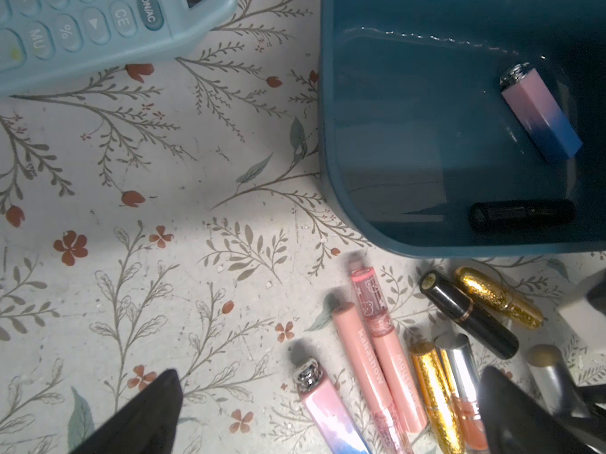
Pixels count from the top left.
Is the light blue calculator higher or lower than the gripper's aim point in the wrist camera, and by what distance?

Up by 10.4 cm.

How much farther forward along the gripper's pointing direction is the light blue calculator than the fingertips?

12.0 cm.

Checking alignment with the pale pink tube located at (367, 290): does the arm go left or right?

Right.

Horizontal alignment with the light blue calculator requires moving which way, left or right?

Left.

What advance is still needed to bring the fingertips level with the pale pink tube located at (367, 290)?

8.9 cm.

